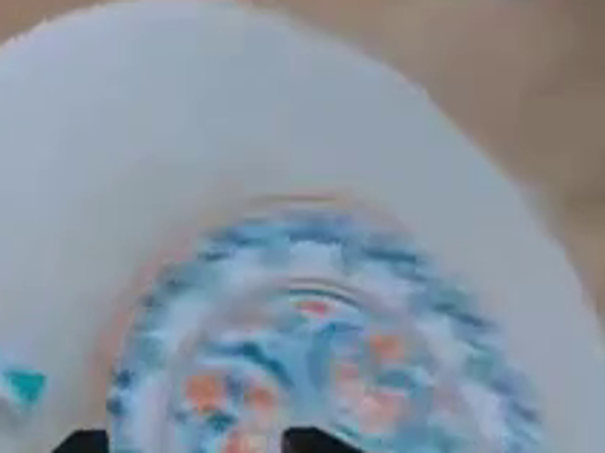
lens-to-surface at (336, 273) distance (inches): 14
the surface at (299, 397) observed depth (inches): 13
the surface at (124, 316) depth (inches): 12
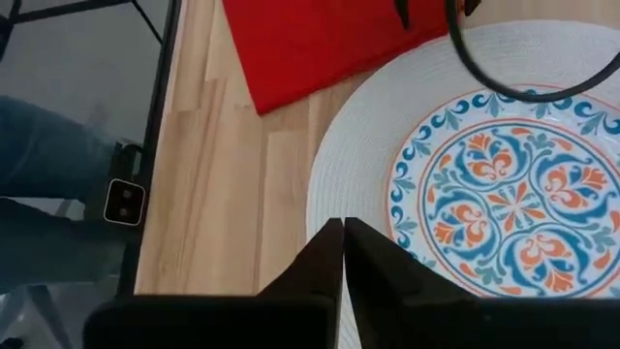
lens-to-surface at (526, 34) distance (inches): 11
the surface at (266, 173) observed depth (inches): 13
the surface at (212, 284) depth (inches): 12
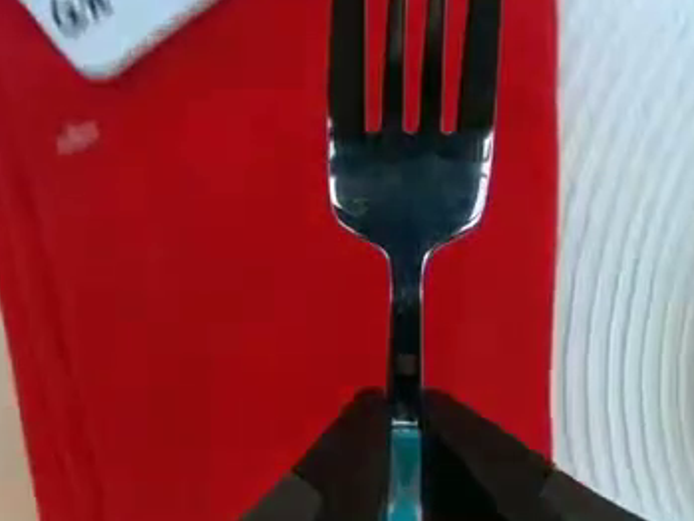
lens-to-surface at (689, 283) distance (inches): 6
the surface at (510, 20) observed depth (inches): 5
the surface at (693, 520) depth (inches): 7
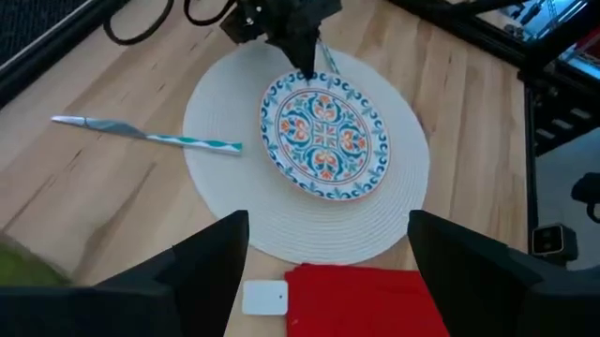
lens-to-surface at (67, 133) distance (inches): 14
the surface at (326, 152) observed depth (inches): 17
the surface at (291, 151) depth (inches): 16
